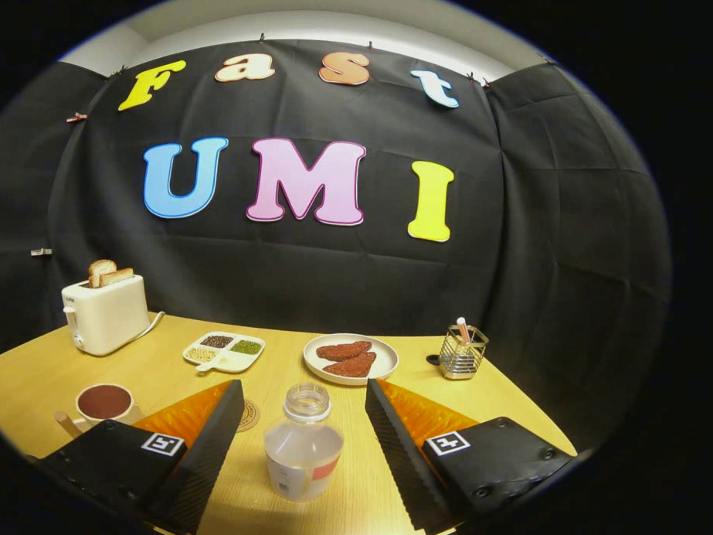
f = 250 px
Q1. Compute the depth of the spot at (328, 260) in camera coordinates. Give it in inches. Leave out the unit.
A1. 28.3

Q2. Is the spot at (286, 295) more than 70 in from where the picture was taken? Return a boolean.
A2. False

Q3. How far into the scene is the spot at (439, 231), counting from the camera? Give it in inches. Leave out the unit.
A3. 31.0

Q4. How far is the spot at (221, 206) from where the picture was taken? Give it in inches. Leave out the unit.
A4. 25.2

